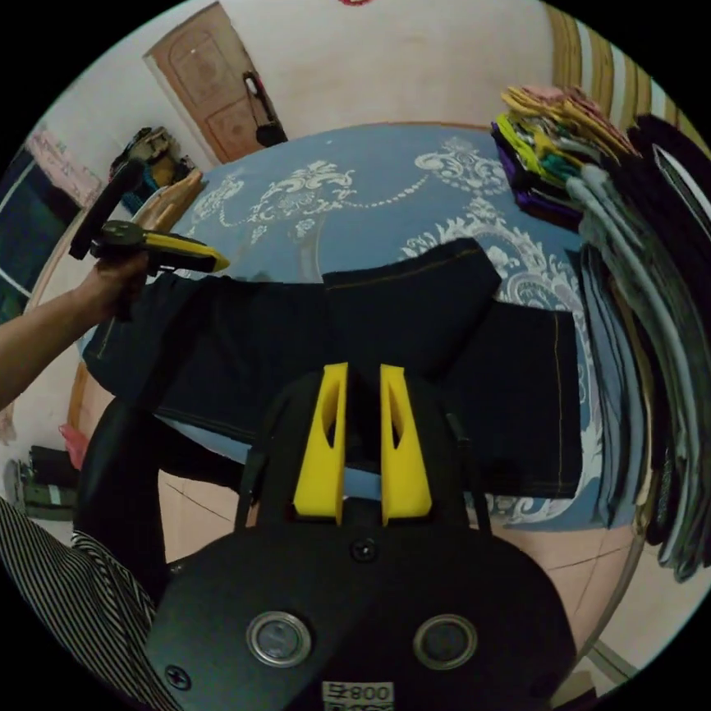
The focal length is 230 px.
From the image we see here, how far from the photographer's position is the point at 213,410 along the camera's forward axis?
26.5 cm

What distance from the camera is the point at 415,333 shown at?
24.4 centimetres

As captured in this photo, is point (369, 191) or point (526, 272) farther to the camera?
point (369, 191)

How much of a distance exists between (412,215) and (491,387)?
29.4cm

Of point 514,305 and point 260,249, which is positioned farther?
point 260,249

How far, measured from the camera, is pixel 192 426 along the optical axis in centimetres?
27.1

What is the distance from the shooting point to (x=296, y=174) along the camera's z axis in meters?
0.491

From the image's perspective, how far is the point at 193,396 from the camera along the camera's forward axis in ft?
0.919

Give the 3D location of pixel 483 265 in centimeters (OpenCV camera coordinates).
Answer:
(15.6, -11.4, 24.9)

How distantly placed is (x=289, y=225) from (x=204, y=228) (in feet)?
1.069

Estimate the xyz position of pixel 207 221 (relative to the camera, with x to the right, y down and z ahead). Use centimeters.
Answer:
(-41.9, -38.7, 52.5)

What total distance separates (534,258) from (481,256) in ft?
0.343

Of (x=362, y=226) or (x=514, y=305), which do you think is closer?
(x=514, y=305)

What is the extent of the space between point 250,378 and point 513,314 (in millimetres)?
331

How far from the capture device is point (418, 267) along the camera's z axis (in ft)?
0.904

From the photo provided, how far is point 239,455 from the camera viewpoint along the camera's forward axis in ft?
0.868

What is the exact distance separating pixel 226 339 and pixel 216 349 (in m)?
0.021

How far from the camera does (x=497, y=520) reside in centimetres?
17.0

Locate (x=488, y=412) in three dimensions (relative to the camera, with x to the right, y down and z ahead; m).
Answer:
(0.134, 0.055, 0.204)

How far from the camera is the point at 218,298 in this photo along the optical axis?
1.104 feet

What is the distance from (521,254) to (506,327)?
13.8 cm
